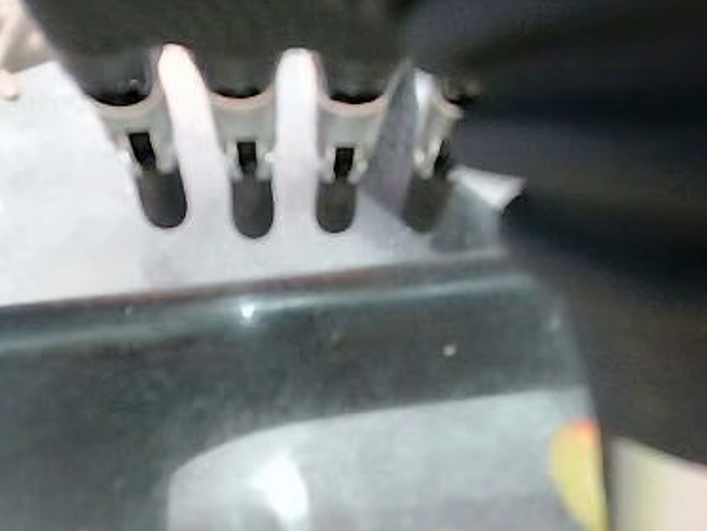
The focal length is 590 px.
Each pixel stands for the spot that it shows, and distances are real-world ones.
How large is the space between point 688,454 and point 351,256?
236 mm

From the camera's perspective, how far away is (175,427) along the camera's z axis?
21.9 cm

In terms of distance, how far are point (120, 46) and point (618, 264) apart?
0.072 m

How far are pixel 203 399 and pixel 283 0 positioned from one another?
0.175 meters

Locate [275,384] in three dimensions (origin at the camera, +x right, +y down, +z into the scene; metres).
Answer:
(-0.031, 0.047, 0.233)

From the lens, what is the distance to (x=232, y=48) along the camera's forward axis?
0.085 metres

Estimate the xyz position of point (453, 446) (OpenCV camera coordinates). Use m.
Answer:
(0.039, 0.070, 0.226)

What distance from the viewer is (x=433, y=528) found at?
0.197 m

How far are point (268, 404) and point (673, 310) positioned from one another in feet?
0.655

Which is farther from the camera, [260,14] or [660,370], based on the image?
[260,14]

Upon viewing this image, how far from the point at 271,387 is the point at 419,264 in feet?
0.271

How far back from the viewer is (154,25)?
0.082 metres

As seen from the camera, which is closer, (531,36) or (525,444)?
(531,36)

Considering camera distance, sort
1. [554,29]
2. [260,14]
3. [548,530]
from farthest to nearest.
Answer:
[548,530] → [260,14] → [554,29]

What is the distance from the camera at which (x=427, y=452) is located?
226mm

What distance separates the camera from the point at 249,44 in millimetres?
86

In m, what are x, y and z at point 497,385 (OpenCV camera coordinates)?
(0.056, 0.048, 0.235)

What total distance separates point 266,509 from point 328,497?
24 mm

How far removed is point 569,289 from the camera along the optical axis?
2.29 inches

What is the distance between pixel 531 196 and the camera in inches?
2.52

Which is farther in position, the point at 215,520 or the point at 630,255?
the point at 215,520

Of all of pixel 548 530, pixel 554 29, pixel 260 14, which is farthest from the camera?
pixel 548 530

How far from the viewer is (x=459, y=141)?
6.7 centimetres
